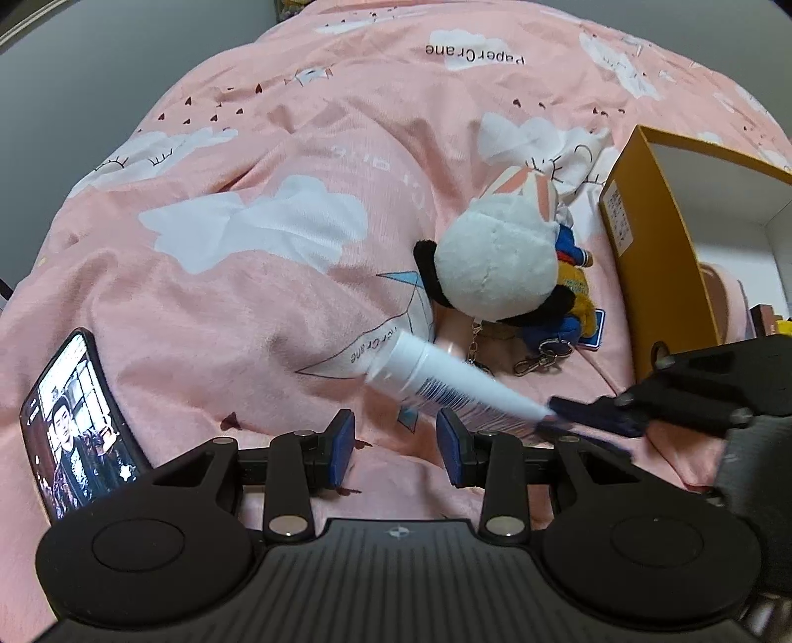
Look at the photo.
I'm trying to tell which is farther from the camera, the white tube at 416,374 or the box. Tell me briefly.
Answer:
Farther: the box
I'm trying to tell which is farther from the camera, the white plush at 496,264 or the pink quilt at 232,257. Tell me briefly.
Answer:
Farther: the white plush
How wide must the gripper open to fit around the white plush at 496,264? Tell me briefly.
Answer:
The white plush at 496,264: about 82 mm.
